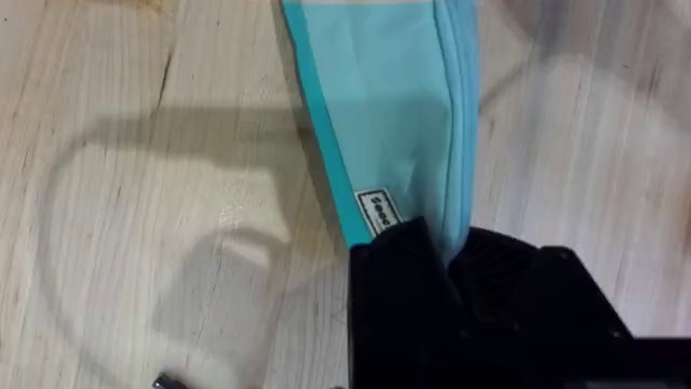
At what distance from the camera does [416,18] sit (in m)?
0.174

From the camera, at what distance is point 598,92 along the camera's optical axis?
291 mm

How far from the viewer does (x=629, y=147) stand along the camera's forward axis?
298 millimetres

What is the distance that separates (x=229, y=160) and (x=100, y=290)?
0.340 feet

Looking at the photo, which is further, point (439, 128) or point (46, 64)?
point (46, 64)

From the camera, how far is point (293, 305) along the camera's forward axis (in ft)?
0.815

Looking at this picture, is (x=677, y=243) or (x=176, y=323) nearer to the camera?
(x=176, y=323)

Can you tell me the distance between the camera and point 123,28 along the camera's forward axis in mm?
222

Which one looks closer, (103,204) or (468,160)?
(468,160)

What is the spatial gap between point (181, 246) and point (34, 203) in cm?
8.1

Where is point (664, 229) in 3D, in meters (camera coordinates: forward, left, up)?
(0.308, -0.252, -0.024)

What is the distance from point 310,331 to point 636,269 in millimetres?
255

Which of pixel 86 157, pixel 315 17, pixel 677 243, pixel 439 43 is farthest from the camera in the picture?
pixel 677 243

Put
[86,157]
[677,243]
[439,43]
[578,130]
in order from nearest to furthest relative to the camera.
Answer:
[439,43]
[86,157]
[578,130]
[677,243]

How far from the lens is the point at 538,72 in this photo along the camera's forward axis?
279 millimetres

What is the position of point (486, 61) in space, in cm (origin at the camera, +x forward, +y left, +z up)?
(27.0, -9.9, 9.4)

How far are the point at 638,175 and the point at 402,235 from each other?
0.243 meters

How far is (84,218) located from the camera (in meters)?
0.222

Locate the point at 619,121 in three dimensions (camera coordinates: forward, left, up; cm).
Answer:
(29.5, -20.8, 5.8)

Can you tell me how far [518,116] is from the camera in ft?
0.910

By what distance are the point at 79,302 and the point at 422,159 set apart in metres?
0.206

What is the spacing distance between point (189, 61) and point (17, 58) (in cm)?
8.8

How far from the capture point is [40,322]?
0.719ft
